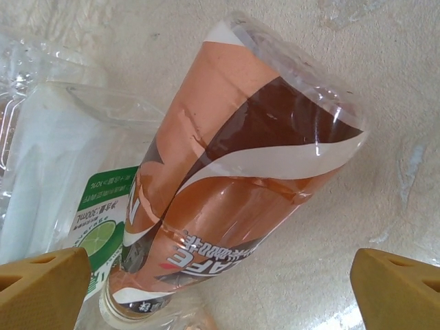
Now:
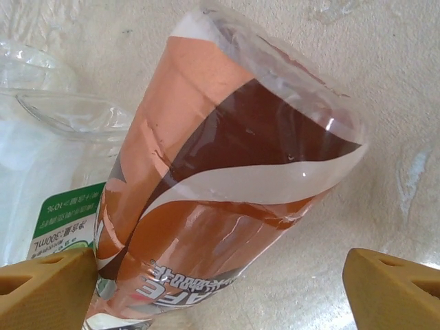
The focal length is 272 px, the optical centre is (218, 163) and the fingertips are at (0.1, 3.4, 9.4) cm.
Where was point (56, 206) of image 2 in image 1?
[97, 184]
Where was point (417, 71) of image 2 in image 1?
[416, 72]
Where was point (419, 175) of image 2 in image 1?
[417, 165]
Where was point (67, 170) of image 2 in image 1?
[107, 153]
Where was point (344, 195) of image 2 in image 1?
[350, 183]
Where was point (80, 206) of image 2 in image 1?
[115, 187]
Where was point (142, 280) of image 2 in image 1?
[174, 249]
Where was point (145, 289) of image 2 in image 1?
[175, 258]
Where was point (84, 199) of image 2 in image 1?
[119, 180]
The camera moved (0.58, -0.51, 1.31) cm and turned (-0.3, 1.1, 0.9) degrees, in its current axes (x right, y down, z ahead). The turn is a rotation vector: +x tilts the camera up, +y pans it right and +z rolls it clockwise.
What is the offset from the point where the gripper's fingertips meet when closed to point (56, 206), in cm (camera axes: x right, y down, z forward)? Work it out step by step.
Same point in image 1: (97, 184)
Lens distortion: small
With the camera's turn undone = (97, 184) rotated by (0.3, -1.1, -0.9) degrees = (91, 185)
Parallax in x = 91 - 56 = 35 px
Pixels from centre = 91 - 218 = -127 px
Depth = (focal length * move right - pixels from centre * move ahead) / parallax = (272 * 0.58 - (-127) * 1.31) / 35 = (157.76 - (-166.37)) / 35 = 324.13 / 35 = 9.3 cm
Right of the camera = (x - centre x) * depth / focal length = (56 - 218) * 9.3 / 272 = -5.5 cm
Down from the camera = (y - centre y) * depth / focal length = (206 - 163) * 9.3 / 272 = 1.5 cm
Offset = (right, down, depth) - fingertips = (-5.5, 1.5, 9.3) - (0.1, 3.4, 9.4) = (-5.6, -1.9, -0.1) cm
Would closing now pinch that exact spot? no
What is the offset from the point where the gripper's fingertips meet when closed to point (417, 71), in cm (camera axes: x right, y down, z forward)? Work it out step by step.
Same point in image 1: (416, 72)
Lens distortion: small
With the camera's turn undone = (416, 72) rotated by (0.3, -1.1, -0.9) degrees = (407, 69)
Parallax in x = 407 - 417 = -10 px
Pixels from centre = 407 - 218 = 189 px
Depth = (focal length * move right - pixels from centre * move ahead) / parallax = (272 * 0.58 - 189 * 1.31) / (-10) = (157.76 - 247.59) / (-10) = -89.83 / (-10) = 9.0 cm
Right of the camera = (x - centre x) * depth / focal length = (417 - 218) * 9.0 / 272 = 6.6 cm
Down from the camera = (y - centre y) * depth / focal length = (71 - 163) * 9.0 / 272 = -3.0 cm
Offset = (right, down, depth) - fingertips = (6.6, -3.0, 9.0) - (0.1, 3.4, 9.4) = (6.5, -6.4, -0.4) cm
Would closing now pinch that exact spot? no
